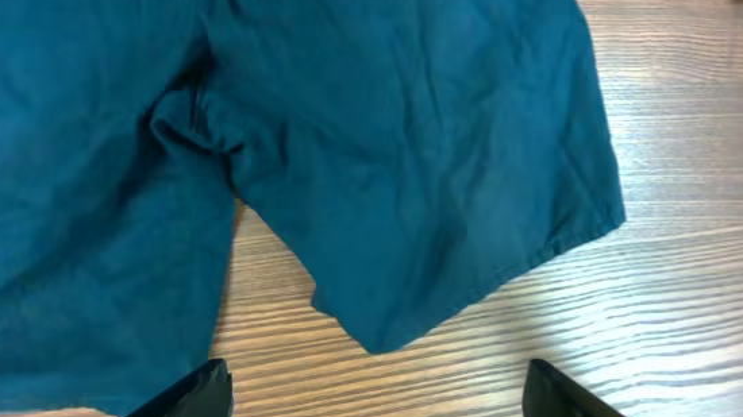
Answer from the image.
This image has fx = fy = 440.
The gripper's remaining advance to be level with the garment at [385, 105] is 22.2 cm.
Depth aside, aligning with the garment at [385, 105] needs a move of 0.2 cm to the right and 1.7 cm up.
